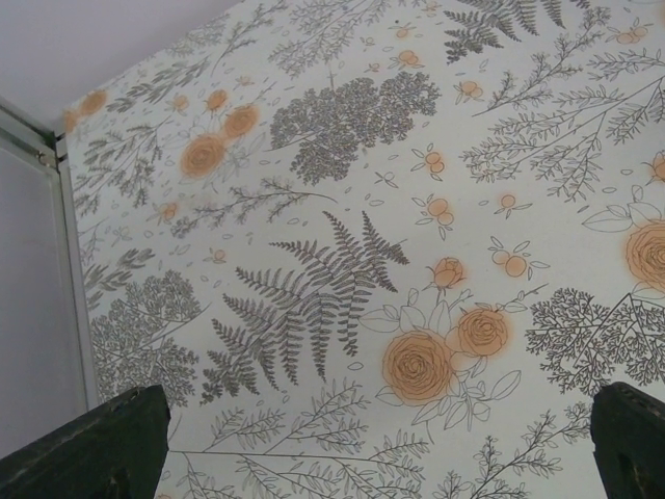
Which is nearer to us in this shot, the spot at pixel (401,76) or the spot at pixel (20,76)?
The spot at pixel (401,76) is the nearer one.
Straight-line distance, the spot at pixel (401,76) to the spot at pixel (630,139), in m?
roughly 0.160 m
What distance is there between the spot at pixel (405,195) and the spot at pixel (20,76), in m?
Somewhere around 0.386 m.
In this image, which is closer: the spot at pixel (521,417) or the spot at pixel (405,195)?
The spot at pixel (521,417), by the look of it.
